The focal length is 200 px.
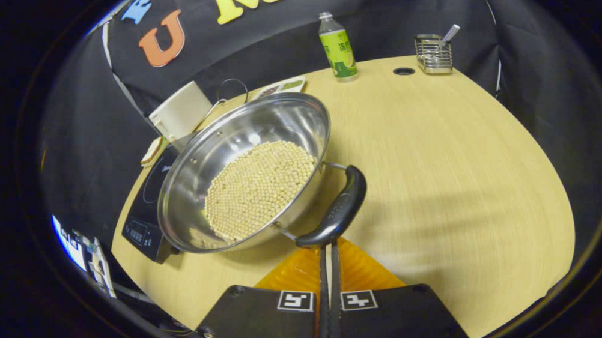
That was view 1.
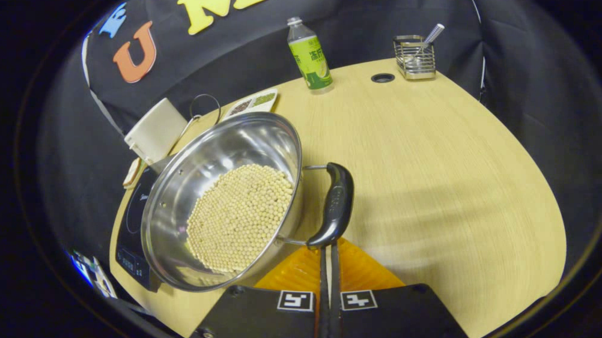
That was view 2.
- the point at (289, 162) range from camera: 10.0 inches
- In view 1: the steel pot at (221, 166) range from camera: 13.0 inches
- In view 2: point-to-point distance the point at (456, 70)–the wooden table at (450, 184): 27.8 inches
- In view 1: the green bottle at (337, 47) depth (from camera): 13.6 inches
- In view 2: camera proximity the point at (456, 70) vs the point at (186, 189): the point at (186, 189)
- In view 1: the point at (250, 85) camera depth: 29.8 inches
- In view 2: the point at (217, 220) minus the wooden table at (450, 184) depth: 3.7 inches
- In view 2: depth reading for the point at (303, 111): 14.9 inches
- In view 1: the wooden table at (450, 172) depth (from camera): 6.5 inches
